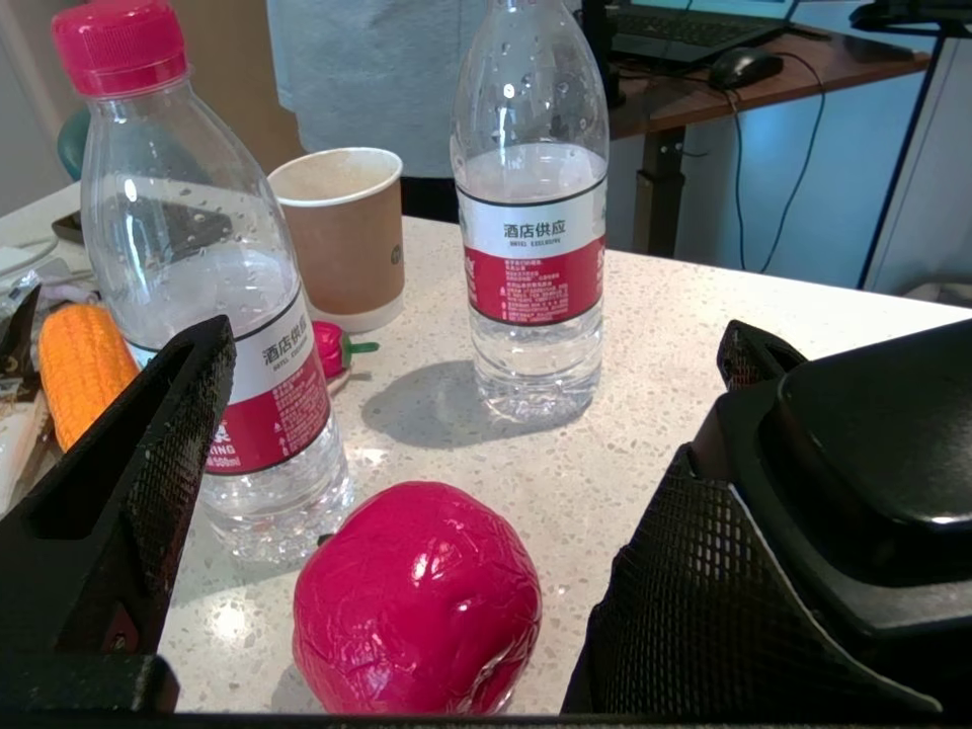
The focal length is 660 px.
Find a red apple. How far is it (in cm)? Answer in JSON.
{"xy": [418, 597], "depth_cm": 18.6}
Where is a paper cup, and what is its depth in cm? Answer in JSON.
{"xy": [342, 238], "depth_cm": 36.9}
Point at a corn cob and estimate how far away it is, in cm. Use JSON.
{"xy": [80, 369], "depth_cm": 33.7}
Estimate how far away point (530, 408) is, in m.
0.330
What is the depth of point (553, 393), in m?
0.325
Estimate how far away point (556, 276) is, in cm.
27.8
